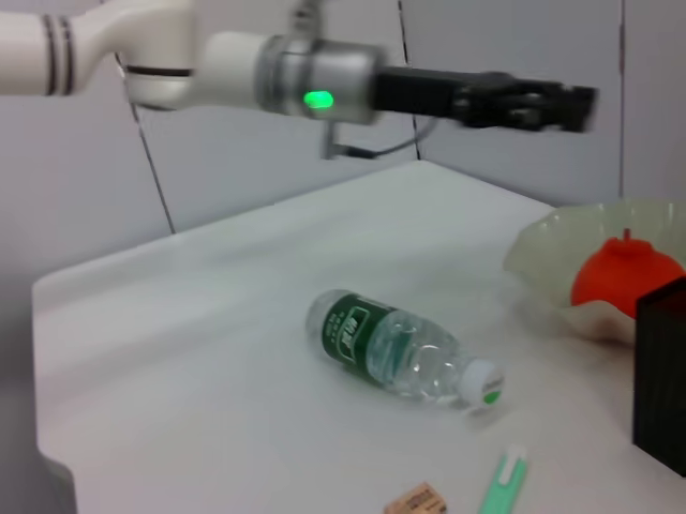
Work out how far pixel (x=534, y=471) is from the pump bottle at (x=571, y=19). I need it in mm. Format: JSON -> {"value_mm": null}
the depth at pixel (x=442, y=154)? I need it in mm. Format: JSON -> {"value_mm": 995}
